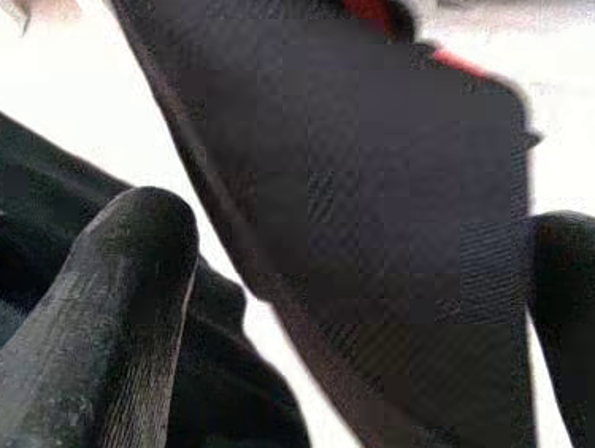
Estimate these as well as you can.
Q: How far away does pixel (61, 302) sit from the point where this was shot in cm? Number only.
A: 6.7
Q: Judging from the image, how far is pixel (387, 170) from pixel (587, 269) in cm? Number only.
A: 3.1
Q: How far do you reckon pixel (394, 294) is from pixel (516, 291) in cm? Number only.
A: 1.5
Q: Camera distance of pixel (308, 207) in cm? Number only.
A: 7.5
